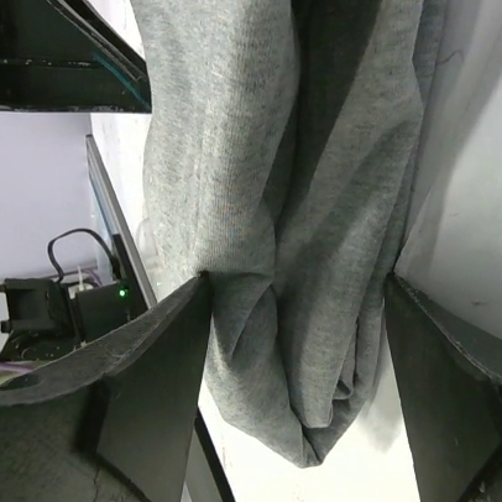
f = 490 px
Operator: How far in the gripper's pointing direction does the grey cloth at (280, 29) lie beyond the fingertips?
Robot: 0.025 m
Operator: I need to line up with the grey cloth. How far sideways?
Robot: 0.004 m left
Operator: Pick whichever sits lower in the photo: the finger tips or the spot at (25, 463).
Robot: the spot at (25, 463)
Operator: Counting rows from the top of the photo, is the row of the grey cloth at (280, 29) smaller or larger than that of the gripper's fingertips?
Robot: smaller
